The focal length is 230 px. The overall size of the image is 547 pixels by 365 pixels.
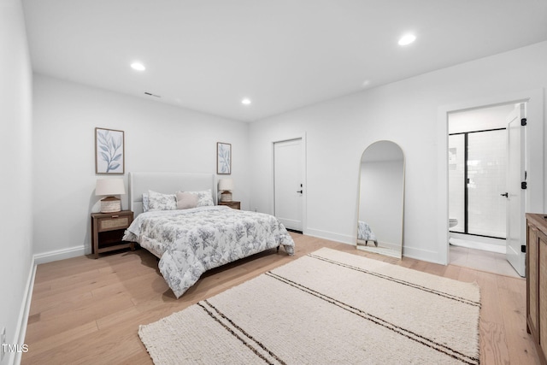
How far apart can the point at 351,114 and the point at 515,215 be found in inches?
101

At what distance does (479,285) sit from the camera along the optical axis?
246 cm

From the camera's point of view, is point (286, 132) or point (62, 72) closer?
point (62, 72)

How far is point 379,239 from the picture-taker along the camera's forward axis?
11.9ft

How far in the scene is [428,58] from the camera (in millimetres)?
2791

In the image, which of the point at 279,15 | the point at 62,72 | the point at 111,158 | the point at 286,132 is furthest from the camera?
the point at 286,132

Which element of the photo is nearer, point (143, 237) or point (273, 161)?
point (143, 237)

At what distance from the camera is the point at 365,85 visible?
362 cm

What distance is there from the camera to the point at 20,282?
178 cm

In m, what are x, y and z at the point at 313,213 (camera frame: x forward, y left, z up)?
(4.54, -0.79, -0.61)

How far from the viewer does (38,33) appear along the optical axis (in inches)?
90.1

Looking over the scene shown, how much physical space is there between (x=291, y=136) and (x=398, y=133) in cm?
209

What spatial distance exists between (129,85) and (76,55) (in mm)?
852

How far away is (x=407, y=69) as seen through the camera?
10.1 ft

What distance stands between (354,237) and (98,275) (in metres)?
3.65

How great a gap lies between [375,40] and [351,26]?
409mm

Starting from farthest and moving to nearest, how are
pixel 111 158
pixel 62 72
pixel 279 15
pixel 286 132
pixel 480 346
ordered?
pixel 286 132 → pixel 111 158 → pixel 62 72 → pixel 279 15 → pixel 480 346

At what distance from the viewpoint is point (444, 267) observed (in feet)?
9.77

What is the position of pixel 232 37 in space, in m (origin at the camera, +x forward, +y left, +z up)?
(2.38, 0.42, 1.51)

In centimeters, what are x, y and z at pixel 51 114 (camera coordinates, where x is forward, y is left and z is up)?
(326, 314, 96)

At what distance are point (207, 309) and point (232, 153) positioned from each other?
4.01 metres

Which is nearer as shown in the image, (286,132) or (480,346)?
(480,346)

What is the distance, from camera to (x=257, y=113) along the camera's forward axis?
5.10 metres
